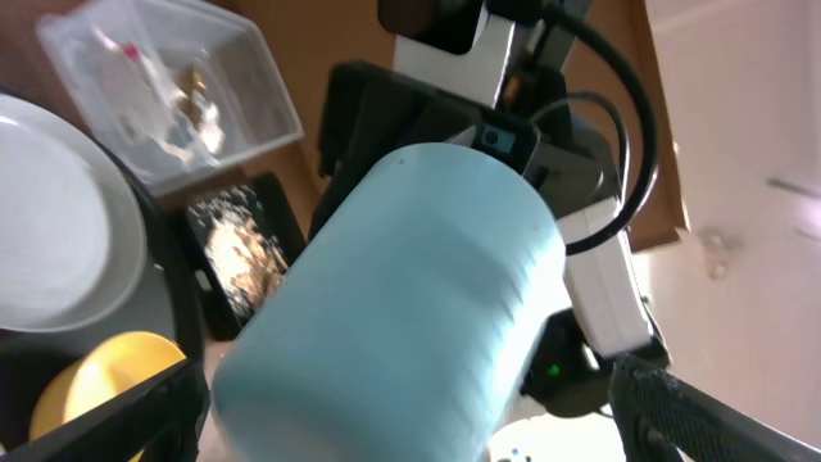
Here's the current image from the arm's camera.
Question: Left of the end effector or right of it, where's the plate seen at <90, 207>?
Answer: left

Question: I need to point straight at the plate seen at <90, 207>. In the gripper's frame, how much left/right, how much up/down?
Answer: left: 29.2 cm, down: 7.3 cm

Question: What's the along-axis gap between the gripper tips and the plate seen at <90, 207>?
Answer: 27.5 cm

